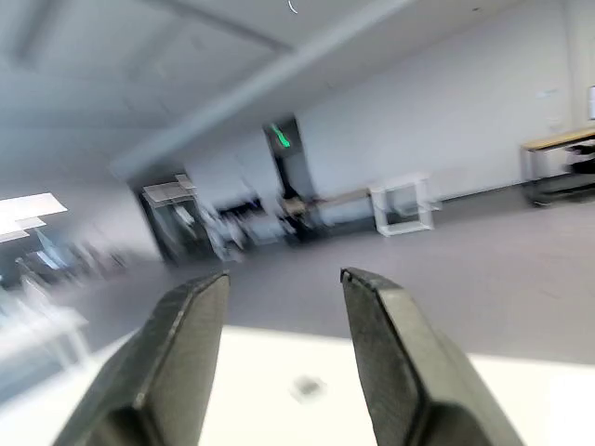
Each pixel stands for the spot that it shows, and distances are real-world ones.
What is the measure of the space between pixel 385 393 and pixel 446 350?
1.8 cm

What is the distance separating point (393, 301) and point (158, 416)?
5.6 cm

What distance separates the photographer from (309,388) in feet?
1.449

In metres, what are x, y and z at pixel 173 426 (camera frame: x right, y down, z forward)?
(-0.026, 0.039, 0.060)

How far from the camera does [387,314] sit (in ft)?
0.214

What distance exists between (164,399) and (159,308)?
0.021 metres

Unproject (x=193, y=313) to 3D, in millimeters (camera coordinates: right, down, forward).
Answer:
(-25, 18, 71)

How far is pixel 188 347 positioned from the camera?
0.067 metres

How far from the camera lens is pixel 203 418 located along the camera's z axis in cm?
7.6

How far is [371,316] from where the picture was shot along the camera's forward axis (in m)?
0.072

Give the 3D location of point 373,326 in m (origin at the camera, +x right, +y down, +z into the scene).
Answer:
(0.020, 0.021, 0.071)

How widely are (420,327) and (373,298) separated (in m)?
0.012

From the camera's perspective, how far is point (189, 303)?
0.231ft

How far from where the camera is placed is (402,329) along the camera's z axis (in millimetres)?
62

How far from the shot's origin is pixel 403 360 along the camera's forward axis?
0.059 meters

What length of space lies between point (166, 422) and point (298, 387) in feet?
1.442

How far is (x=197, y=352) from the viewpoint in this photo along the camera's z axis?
0.072m
